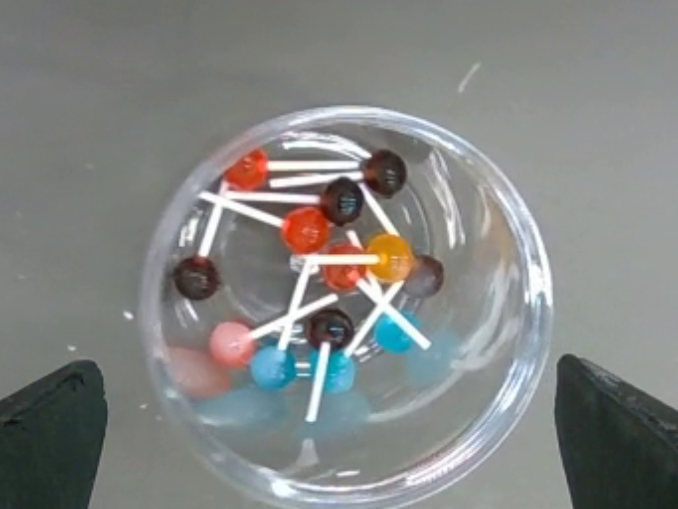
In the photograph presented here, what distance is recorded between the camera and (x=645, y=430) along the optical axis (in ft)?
0.350

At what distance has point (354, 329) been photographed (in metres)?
0.249

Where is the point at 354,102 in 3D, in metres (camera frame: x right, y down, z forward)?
(0.005, -0.048, 0.246)

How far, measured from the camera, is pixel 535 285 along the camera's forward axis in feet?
0.858

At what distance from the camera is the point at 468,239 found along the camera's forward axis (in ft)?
0.841

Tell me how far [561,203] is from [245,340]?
11.3 centimetres

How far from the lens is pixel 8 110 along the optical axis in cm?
23.3

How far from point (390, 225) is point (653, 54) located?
10.3cm

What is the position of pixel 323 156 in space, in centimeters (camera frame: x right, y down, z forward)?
(-0.5, -3.1, 24.7)

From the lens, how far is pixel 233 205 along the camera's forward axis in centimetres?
24.2

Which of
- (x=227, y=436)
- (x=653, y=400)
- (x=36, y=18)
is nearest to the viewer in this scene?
(x=653, y=400)

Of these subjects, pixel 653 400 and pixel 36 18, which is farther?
pixel 36 18

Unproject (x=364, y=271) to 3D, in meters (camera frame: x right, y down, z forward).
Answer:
(0.008, 0.005, 0.242)

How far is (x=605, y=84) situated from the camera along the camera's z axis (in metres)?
0.256

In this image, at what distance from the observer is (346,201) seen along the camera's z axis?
0.786 feet

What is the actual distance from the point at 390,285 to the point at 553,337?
6.2cm

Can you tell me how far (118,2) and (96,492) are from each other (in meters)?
0.155

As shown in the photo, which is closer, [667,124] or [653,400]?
[653,400]

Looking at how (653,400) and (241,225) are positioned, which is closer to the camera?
(653,400)

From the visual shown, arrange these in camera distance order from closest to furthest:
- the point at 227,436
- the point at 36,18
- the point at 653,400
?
the point at 653,400 < the point at 36,18 < the point at 227,436

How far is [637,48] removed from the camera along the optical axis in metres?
0.256

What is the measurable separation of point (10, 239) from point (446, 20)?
5.97 inches
